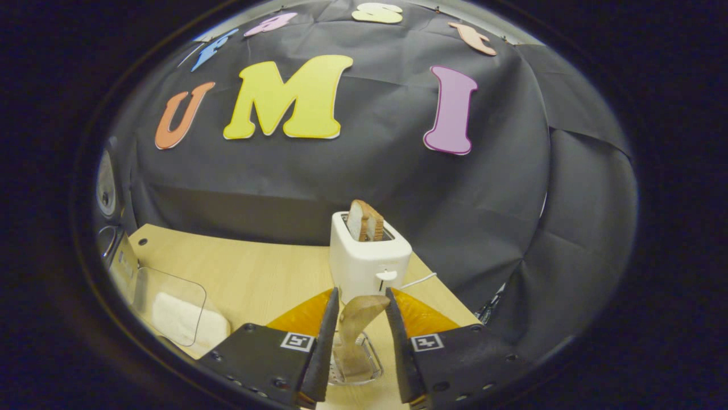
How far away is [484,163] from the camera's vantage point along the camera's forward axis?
0.444 meters

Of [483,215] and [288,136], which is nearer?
[288,136]

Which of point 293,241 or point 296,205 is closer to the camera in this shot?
point 296,205

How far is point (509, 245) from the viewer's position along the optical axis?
494 mm

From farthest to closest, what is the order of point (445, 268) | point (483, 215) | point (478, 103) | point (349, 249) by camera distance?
point (445, 268)
point (483, 215)
point (478, 103)
point (349, 249)

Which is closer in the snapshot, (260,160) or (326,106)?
(326,106)

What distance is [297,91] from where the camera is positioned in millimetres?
350

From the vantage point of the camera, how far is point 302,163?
0.431 metres

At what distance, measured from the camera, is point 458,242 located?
1.798 feet

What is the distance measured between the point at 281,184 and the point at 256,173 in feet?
0.274

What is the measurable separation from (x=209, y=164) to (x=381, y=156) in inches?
20.14

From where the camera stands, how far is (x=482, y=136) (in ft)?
1.328

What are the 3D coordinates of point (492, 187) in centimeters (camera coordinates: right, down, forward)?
(41.2, -12.2, 46.7)

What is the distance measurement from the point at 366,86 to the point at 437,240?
0.548 m

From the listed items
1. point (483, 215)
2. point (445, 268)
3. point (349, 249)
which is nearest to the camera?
point (349, 249)

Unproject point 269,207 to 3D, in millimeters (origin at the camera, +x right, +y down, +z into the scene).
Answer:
(-253, -45, 477)

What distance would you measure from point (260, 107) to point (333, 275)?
532 millimetres

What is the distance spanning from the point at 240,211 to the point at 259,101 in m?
0.370

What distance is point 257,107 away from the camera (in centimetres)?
35.9

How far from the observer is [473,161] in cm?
44.2

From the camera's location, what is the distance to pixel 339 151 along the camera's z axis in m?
0.421

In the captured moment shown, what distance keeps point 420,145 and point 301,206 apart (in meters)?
0.358

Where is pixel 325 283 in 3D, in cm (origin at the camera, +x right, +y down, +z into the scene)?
(-8.1, 16.1, 40.7)
